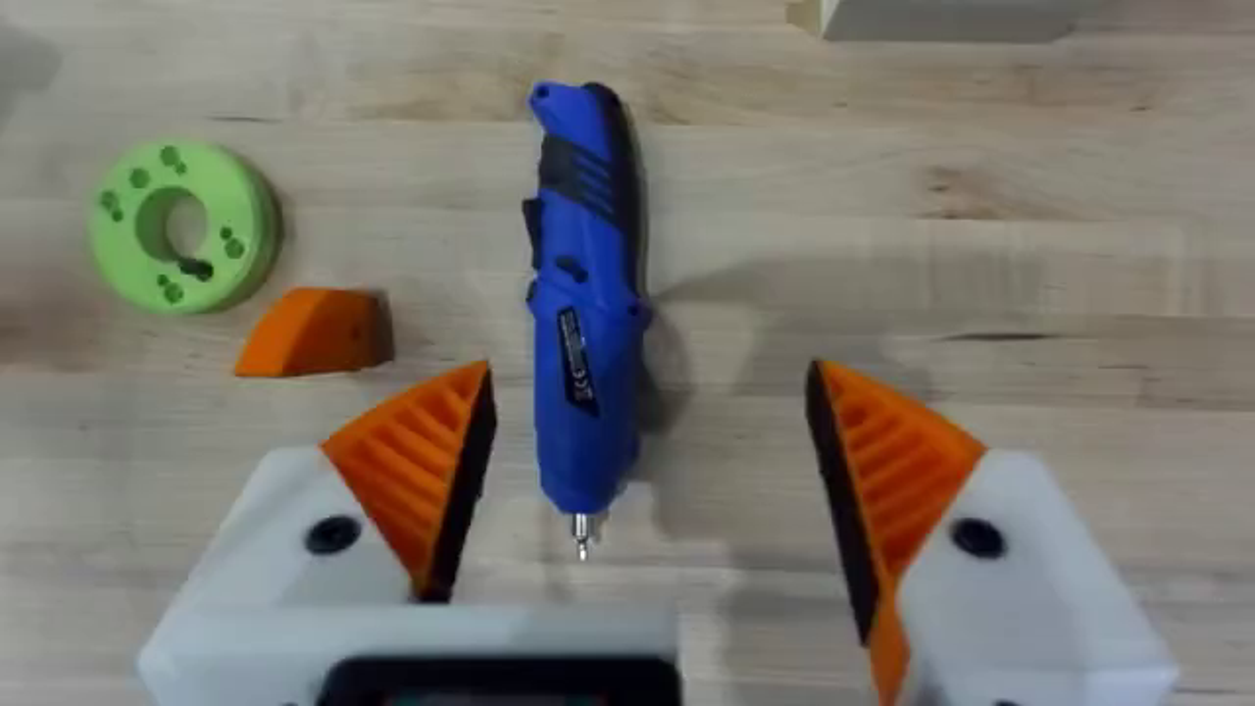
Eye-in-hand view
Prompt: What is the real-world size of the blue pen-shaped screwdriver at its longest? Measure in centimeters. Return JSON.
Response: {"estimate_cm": 22}

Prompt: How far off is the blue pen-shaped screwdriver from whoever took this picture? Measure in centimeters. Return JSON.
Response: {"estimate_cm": 33}

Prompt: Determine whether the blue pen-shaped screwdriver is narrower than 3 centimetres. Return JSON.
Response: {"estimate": false}

